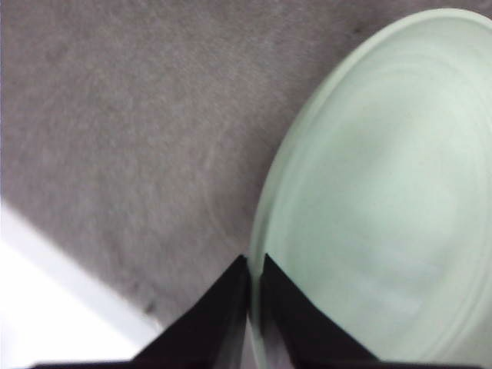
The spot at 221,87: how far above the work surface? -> 0.000 m
